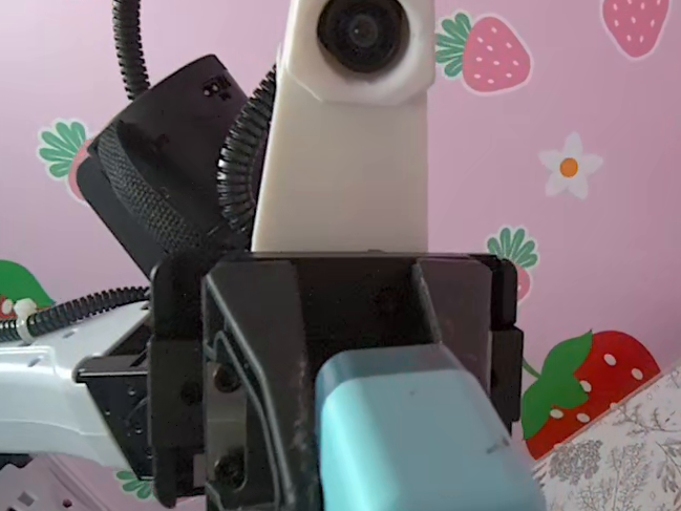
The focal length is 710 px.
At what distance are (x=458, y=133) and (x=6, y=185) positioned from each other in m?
0.425

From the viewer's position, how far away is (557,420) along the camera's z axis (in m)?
0.747

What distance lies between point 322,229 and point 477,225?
1.733 feet

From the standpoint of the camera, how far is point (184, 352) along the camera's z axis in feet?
0.656

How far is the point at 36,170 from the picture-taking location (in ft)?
2.398

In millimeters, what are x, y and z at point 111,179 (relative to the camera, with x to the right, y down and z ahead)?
(-77, -25, 273)

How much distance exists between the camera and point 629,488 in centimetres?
56.8

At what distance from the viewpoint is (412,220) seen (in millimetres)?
191

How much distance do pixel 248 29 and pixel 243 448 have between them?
0.551m

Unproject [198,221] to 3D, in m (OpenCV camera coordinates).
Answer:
(-0.046, -0.011, 0.261)

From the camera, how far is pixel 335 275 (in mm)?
186

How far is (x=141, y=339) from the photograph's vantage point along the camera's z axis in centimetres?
33.9

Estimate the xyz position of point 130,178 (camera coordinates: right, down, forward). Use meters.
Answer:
(-0.069, -0.025, 0.264)

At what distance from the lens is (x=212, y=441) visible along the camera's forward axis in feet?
0.597

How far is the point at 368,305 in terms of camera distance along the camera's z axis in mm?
188

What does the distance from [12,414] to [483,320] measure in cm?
29.3

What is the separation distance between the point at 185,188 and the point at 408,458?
18.1 cm
